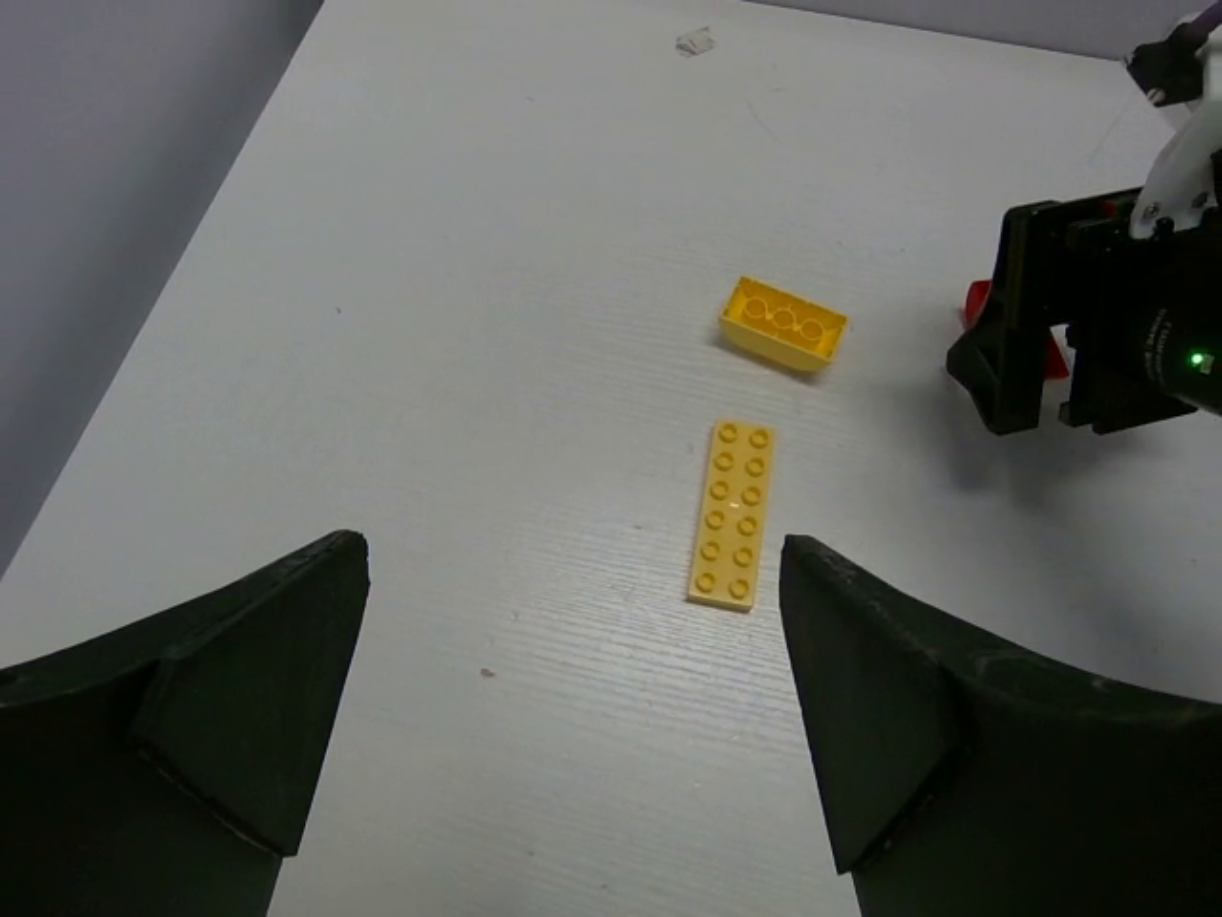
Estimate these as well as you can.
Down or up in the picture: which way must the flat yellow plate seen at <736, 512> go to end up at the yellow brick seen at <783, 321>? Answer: up
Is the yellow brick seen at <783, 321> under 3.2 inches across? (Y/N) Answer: Y
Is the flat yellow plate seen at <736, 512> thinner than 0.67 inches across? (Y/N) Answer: N
